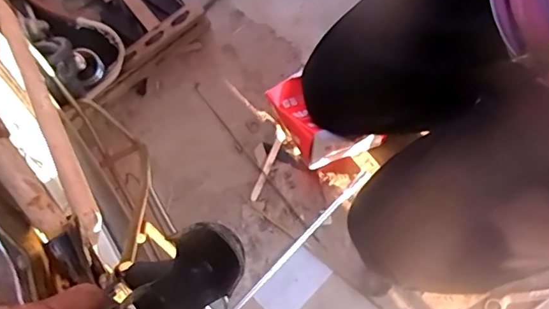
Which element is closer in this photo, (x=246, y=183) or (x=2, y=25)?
(x=2, y=25)

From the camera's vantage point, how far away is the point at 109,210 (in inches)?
25.45

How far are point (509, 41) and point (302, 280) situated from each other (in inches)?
16.58

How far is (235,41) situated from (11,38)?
37.2cm

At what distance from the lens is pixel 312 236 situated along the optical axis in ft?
2.32

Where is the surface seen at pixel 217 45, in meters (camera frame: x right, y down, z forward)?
(-0.087, -0.175, 0.774)

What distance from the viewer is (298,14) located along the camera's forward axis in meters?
0.79

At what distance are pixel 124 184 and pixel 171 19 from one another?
0.25 m

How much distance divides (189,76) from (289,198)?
9.77 inches

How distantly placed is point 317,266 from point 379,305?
0.10 m

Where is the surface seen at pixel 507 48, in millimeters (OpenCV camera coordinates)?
(243, -110, 477)

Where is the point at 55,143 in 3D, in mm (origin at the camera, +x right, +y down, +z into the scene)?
(-146, -9, 348)

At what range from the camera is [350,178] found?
73.2 cm

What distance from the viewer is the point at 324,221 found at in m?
0.71

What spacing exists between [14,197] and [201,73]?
536 mm

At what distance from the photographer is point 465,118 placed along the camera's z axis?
0.52 metres

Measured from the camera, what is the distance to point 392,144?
75.8cm

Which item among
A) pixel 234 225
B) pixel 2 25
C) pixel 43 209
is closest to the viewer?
pixel 43 209

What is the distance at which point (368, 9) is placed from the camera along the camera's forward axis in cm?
61.5

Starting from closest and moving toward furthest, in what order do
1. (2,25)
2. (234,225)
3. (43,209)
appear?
(43,209)
(2,25)
(234,225)

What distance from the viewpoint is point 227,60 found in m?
0.77

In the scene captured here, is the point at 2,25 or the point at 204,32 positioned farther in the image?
the point at 204,32

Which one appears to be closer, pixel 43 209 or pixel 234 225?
pixel 43 209
